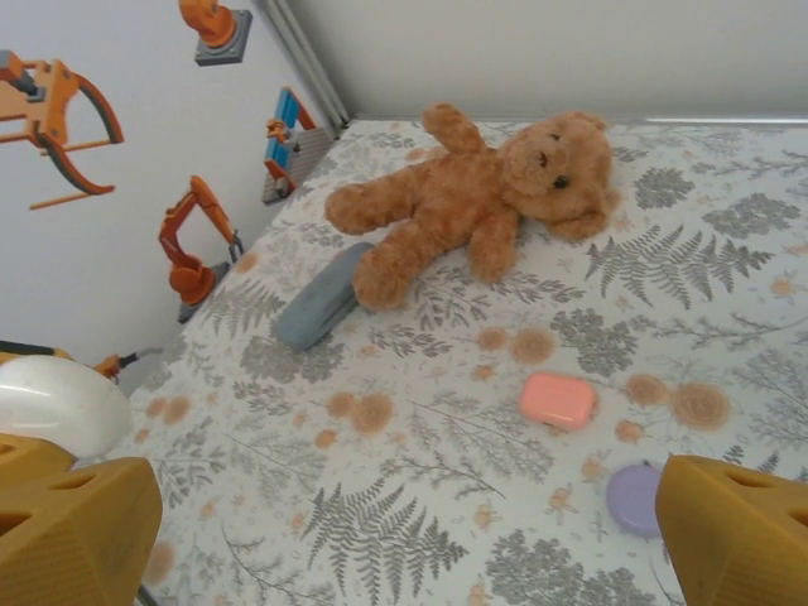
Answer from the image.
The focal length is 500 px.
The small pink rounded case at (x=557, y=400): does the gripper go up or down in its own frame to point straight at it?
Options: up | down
down
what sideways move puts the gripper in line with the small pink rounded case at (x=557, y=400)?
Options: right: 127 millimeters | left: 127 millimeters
right: 127 millimeters
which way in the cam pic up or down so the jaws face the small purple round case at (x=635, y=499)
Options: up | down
down
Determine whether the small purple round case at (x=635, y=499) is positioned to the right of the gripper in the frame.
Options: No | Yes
Yes
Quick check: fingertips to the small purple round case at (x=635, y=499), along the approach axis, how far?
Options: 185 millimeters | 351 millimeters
185 millimeters
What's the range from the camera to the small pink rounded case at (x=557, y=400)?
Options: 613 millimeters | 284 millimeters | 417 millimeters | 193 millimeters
417 millimeters
